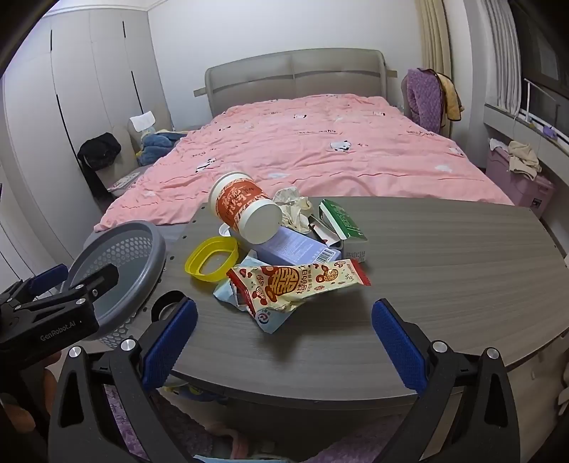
range to the point at (384, 157) (millimetres)	678
distance camera to the point at (260, 190) (millimetres)	255
the point at (144, 78) camera range (millimetres)	1597
the point at (119, 293) distance to camera (millimetres)	406
the point at (307, 77) depth from viewpoint (millimetres)	1717
estimated 3D distance, the point at (307, 77) to the point at (322, 319) (millimetres)	2254
the point at (322, 319) depth estimate (millimetres)	213
